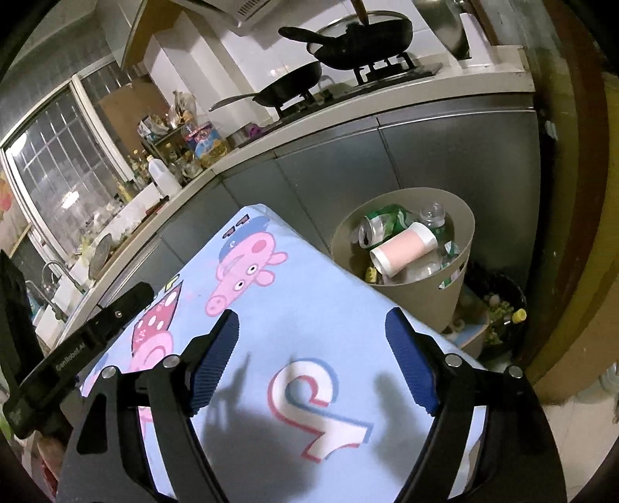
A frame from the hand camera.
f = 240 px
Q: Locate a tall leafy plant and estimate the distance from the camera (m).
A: I can't tell, because I don't see any tall leafy plant.
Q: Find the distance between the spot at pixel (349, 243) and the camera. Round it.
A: I'd say 0.40 meters.
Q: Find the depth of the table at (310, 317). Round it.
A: 0.25 meters.
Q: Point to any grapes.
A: This photo doesn't show any grapes.
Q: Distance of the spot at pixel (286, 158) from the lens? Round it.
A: 0.70 meters.
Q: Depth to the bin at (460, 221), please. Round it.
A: The camera is 0.30 meters from the bin at (460, 221).
